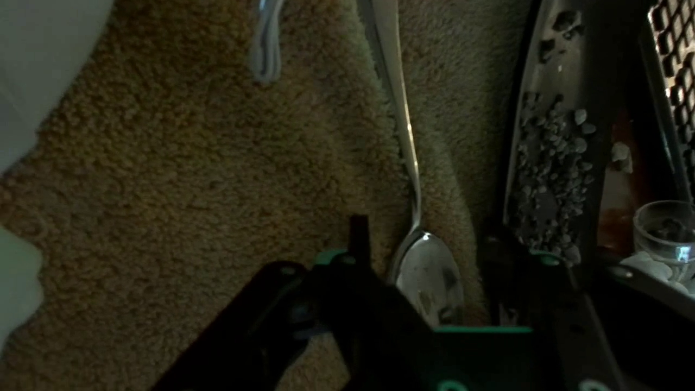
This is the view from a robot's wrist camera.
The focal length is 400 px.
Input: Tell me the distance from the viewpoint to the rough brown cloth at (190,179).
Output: 13.3 centimetres
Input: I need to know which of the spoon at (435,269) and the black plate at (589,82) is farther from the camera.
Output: The black plate
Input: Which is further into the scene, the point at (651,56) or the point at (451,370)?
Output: The point at (651,56)
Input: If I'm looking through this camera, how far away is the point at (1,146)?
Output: 9.6 centimetres
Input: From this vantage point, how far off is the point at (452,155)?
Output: 19.8 centimetres
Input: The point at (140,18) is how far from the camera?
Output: 11.9 centimetres
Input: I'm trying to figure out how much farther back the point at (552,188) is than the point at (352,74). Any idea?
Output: 7.9 centimetres
